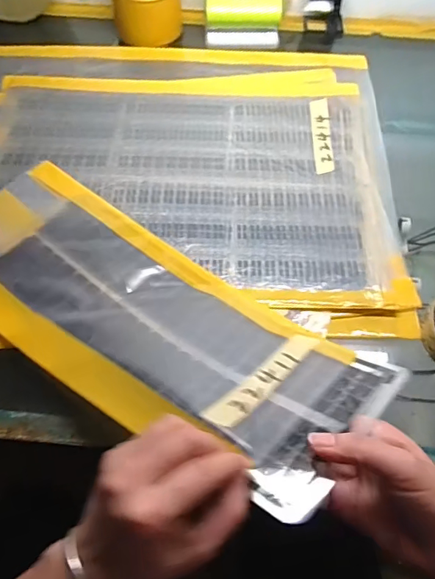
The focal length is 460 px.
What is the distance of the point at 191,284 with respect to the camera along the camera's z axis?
17.21 inches

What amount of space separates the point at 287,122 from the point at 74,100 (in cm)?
26.3

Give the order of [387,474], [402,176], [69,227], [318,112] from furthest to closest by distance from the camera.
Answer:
[402,176], [318,112], [69,227], [387,474]

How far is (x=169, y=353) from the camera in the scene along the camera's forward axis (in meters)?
0.379

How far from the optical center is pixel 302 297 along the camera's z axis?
1.423 feet

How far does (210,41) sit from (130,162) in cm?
25.7

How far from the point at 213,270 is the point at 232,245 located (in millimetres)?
37

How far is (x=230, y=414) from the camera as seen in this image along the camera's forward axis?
309mm

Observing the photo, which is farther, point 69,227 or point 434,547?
point 69,227

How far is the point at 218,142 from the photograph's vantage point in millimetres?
559

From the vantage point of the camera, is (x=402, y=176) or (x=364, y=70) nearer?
(x=364, y=70)

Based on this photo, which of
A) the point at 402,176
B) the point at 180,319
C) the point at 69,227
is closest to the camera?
the point at 180,319

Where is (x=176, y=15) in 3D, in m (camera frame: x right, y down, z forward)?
(-0.057, -0.367, 0.678)

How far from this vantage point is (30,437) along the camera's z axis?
0.367 m

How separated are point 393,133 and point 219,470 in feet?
2.725

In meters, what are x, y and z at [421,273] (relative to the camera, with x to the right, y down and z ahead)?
(0.304, -0.020, 0.696)

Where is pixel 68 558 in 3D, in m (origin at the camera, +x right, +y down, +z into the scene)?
(-0.089, 0.160, 0.249)

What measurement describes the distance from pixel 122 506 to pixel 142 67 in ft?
1.970

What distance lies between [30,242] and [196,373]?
231 millimetres

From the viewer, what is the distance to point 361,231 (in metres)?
0.484

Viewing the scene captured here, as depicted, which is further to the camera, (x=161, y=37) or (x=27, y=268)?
(x=161, y=37)

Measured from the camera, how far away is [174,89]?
0.614 m

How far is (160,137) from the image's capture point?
1.852 feet
